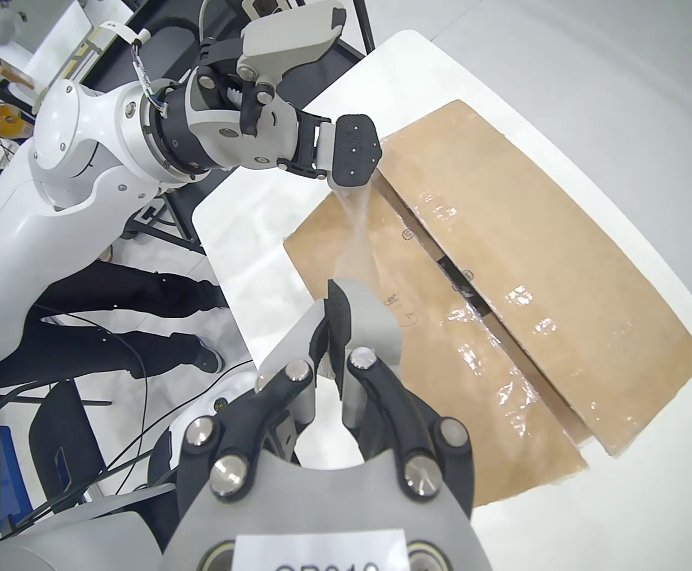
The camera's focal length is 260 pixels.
How far is pixel (114,283) from where the picture was taken? No need to be exact.
Answer:
about 27 inches
Measure how far pixel (370,74) and pixel (86,346) are from each other. No need to be exact.
Answer:
about 36 inches
the depth at pixel (519,68)? No need to be exact.
Answer:
about 40 inches
